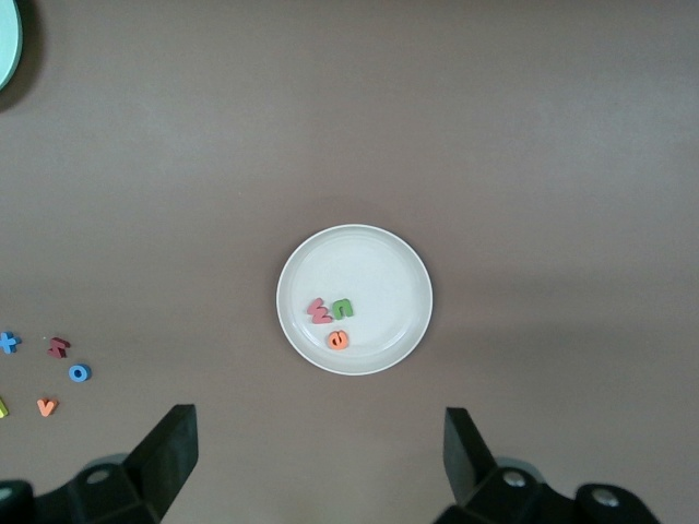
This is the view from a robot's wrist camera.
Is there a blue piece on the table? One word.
Yes

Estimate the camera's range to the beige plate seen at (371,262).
21.6 inches

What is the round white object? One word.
Plate

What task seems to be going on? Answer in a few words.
Sorting small colourful letters

